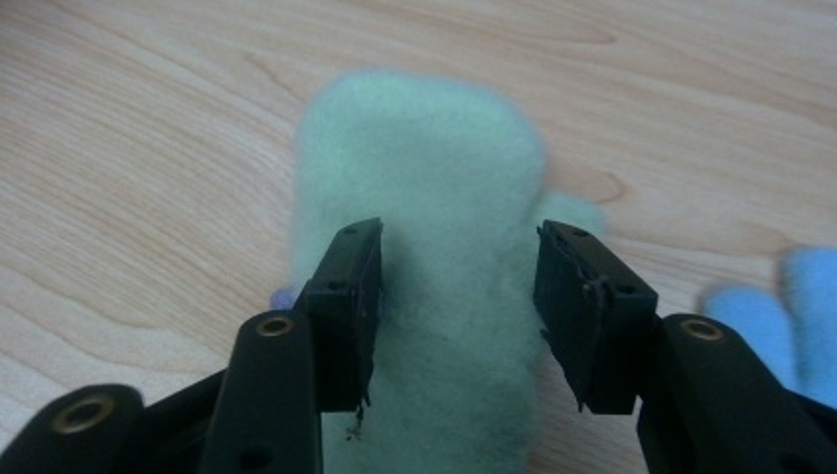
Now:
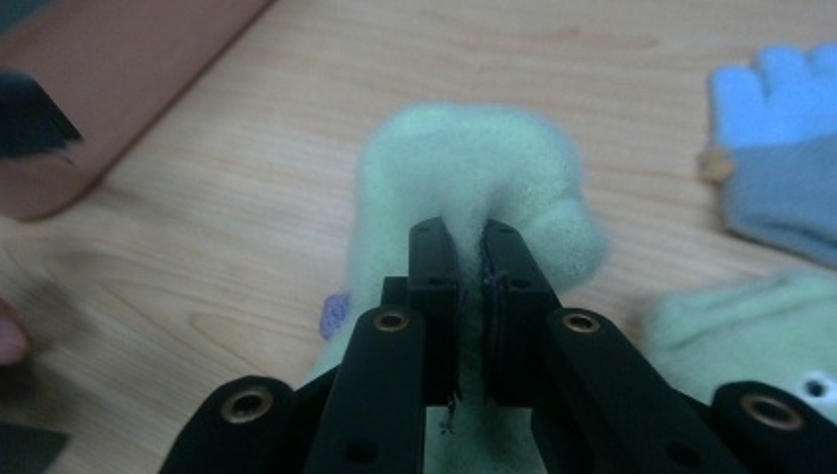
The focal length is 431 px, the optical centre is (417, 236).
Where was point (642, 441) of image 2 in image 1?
on the gripper
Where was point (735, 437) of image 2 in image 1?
on the gripper
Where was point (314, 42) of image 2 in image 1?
[41, 98]
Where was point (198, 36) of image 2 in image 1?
out of view
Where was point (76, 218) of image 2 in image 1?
out of view
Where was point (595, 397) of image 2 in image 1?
on the gripper
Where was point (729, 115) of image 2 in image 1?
hidden
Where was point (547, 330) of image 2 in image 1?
on the gripper
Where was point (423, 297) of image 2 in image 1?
on the gripper
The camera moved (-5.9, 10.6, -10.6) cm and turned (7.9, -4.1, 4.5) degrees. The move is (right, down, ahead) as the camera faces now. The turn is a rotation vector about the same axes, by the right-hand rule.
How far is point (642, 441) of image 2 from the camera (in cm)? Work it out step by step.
In image 1: it moves with the camera, so can't triangulate
Estimated depth ~ 4.8 cm
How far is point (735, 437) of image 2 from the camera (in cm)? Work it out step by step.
In image 1: it moves with the camera, so can't triangulate
Estimated depth ~ 5.2 cm
